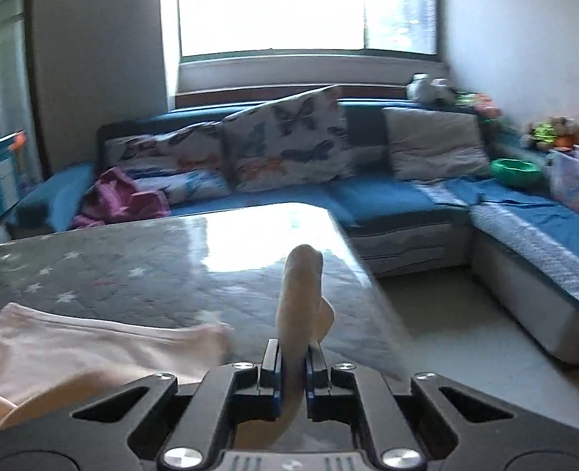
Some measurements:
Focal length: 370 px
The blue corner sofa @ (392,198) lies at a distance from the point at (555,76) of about 1.31 m.
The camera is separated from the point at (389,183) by 1.79 m.
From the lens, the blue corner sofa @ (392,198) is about 1.61 m away.
